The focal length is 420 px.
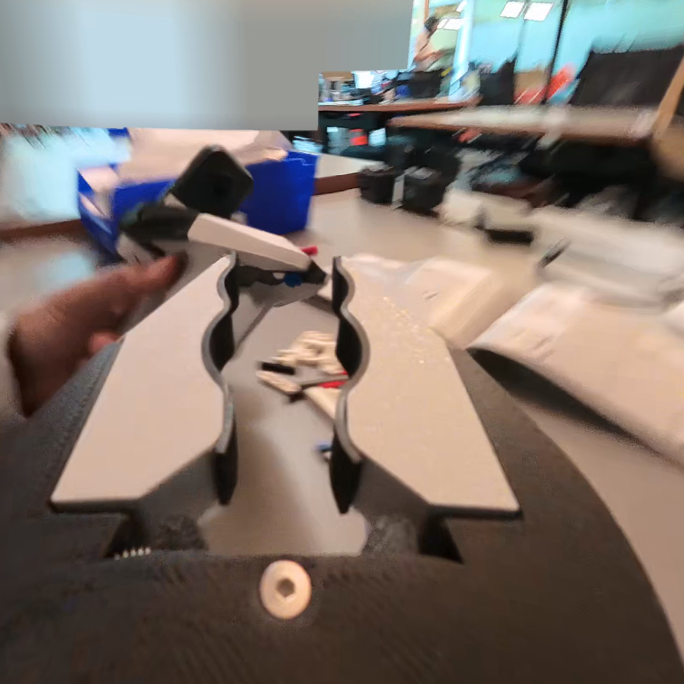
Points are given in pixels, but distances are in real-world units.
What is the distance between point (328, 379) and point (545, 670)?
25.4cm

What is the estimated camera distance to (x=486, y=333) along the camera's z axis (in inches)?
13.16

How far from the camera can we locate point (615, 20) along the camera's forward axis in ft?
13.98

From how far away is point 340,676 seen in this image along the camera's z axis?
0.157 ft

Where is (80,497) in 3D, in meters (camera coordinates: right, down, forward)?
(-0.040, 0.023, 0.062)

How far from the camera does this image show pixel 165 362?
0.278 ft

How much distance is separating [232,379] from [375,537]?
0.834ft

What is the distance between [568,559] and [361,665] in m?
0.03

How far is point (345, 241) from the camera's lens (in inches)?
22.40

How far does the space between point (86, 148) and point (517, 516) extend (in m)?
1.54

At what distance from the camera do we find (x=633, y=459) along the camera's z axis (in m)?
0.27

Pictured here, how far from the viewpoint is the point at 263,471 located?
237 mm

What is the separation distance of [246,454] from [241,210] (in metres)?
0.37

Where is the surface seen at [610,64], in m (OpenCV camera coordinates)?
(1.328, -1.416, 2.198)

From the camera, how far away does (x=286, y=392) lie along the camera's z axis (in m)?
0.29

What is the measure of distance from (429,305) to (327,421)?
146 mm

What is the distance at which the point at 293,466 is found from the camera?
242mm

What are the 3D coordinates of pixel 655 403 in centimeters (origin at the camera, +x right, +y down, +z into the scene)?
(18.9, 3.4, 29.8)
